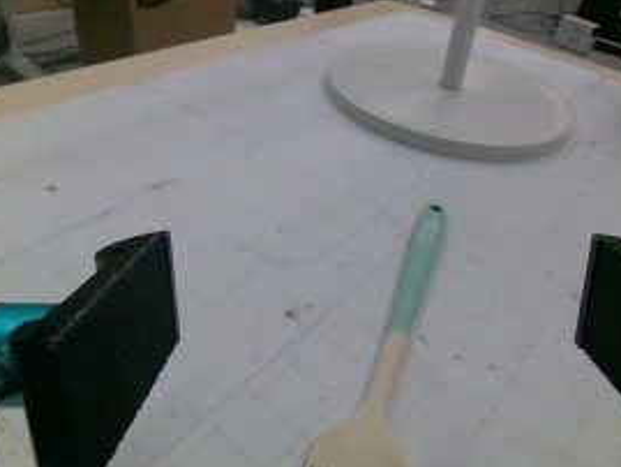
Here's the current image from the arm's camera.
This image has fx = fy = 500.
Out of the point at (358, 412) and the point at (123, 54), which is closer in?
The point at (358, 412)
Tell me the distance between the camera and the point at (197, 438).
0.168 meters
Which is nearer to the camera, would you say: the point at (485, 179) or the point at (361, 394)?
The point at (361, 394)
Not the pixel distance, the real one: how far is the point at (377, 243) from the point at (361, 394)?
0.093 meters
In the actual world, the point at (197, 438) is how far from the point at (123, 54)?
1.718 meters
Based on this photo, what's the distance between the point at (485, 179) and the point at (162, 144)?
0.212 meters
